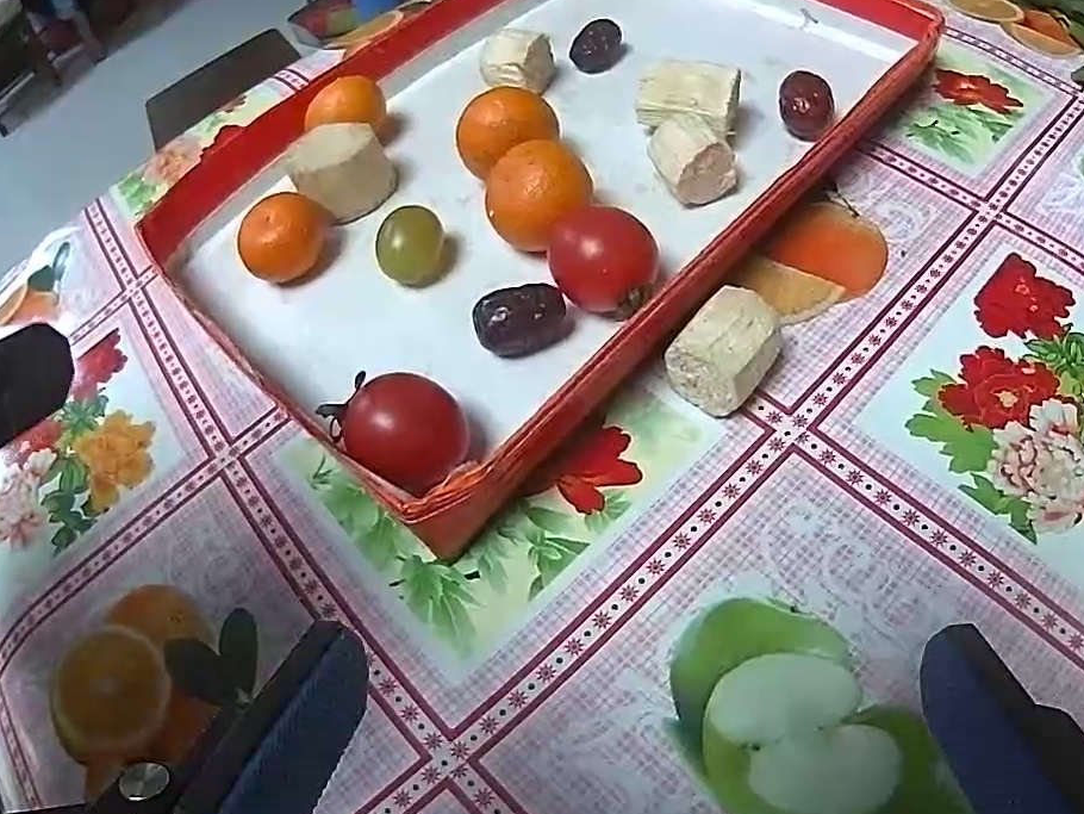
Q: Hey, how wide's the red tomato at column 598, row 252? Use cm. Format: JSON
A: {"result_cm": 3.2}
